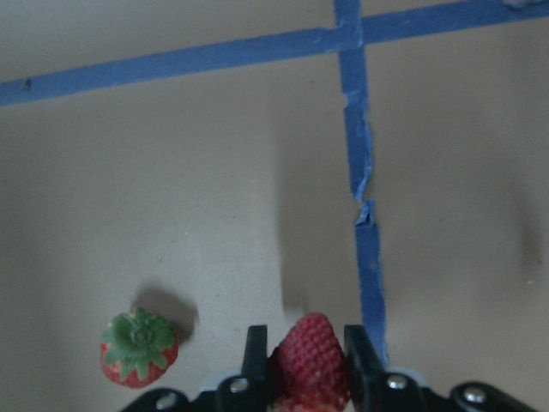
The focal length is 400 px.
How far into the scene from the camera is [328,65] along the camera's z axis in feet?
0.494

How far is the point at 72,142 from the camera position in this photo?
0.169 meters

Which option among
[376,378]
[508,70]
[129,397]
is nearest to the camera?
[376,378]

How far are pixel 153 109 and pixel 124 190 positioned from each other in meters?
0.036

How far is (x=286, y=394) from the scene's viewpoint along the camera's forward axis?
0.131m

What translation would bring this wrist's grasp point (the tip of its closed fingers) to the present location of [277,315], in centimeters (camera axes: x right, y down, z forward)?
(-1.1, -1.2, 0.8)

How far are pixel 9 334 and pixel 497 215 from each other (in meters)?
0.223

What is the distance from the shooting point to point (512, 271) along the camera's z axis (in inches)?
6.05

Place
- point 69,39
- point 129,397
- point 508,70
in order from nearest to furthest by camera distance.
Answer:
point 508,70 → point 69,39 → point 129,397

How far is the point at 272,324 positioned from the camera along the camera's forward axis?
0.556 feet

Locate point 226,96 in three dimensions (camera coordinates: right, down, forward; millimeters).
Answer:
(-20, -44, 157)

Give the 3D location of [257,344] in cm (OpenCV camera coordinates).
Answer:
(-0.6, 4.9, 14.2)

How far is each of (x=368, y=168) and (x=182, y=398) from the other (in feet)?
0.336

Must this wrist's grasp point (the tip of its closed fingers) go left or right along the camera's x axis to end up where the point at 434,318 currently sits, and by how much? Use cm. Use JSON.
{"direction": "right", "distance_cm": 5.2}

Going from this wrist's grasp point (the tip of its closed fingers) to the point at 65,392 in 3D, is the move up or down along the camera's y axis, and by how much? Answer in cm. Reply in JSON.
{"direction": "down", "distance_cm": 3.1}

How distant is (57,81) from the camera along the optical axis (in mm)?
166

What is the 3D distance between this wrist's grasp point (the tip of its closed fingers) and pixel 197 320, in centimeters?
4.9

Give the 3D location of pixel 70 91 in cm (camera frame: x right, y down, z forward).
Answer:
(-8.6, -4.9, 16.6)

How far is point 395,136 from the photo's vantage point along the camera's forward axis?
0.152 m

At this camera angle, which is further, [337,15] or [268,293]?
[268,293]

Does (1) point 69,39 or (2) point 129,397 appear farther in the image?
(2) point 129,397

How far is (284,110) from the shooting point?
0.508 ft

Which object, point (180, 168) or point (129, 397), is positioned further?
point (129, 397)

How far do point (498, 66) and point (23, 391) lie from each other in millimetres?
253

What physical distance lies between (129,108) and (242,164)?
0.052 meters

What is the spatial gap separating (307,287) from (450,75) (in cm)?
9.8

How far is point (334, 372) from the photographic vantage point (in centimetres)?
13.2
